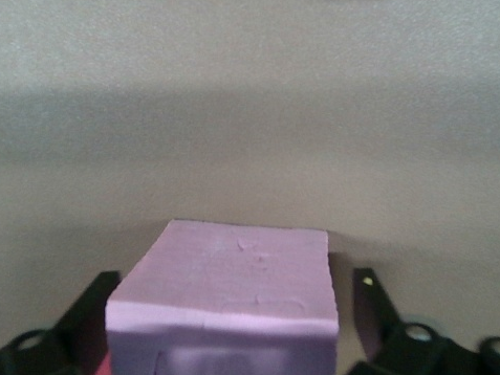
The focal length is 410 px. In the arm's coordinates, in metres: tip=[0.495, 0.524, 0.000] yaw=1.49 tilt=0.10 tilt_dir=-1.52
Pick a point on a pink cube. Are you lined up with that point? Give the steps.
Pink cube: at (225, 294)
Where the gripper would land: (239, 273)
Gap right in the picture ≈ 0.005 m (measured in the arm's xy plane; from this camera angle, the point appears left of the landing spot)
Gap up in the picture ≈ 0.021 m (measured in the arm's xy plane; from this camera angle, the point appears below the landing spot)
Picture right, in the arm's axes = (cos(yaw), sin(yaw)) = (cos(1.49), sin(1.49)) = (0.081, 0.997)
Picture up, in the arm's axes = (-sin(yaw), cos(yaw)) = (-0.997, 0.081)
Move = gap right × picture right + gap up × picture up = 0.005 × (0.081, 0.997) + 0.021 × (-0.997, 0.081) = (-0.021, 0.007) m
Goal = tip + move = (0.495, 0.524) + (-0.021, 0.007) = (0.474, 0.531) m
Length of the move = √((-0.021)² + 0.007²) = 0.022 m
Lined up (within 0.02 m)? 0.022 ≥ 0.02, so no
